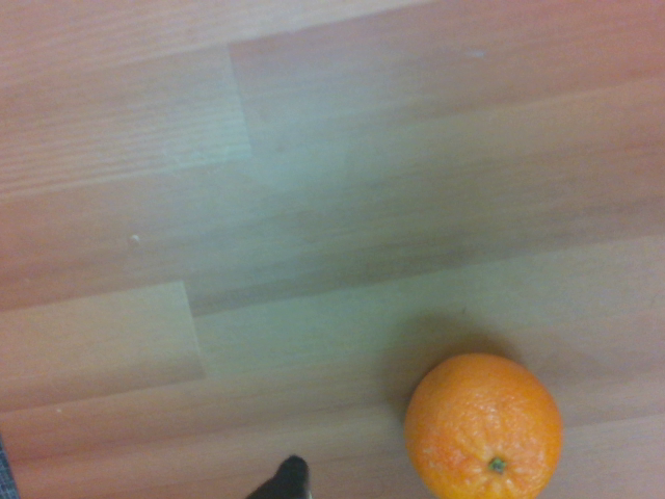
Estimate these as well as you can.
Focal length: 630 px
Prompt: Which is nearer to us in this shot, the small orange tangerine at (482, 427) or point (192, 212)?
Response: The small orange tangerine at (482, 427)

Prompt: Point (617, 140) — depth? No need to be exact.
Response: 219 millimeters

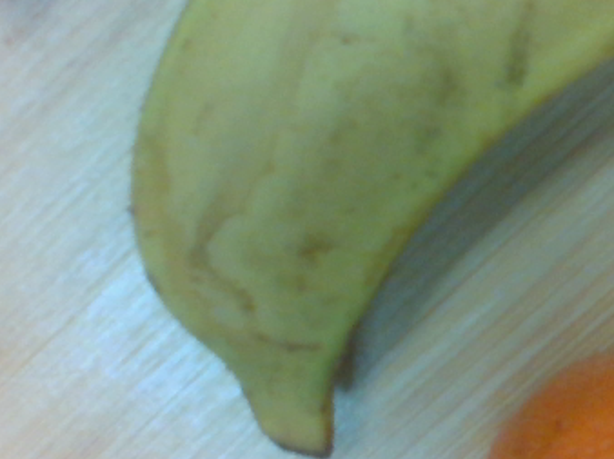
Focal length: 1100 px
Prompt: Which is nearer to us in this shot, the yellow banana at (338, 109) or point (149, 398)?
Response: The yellow banana at (338, 109)

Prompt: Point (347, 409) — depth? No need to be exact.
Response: 173 millimeters

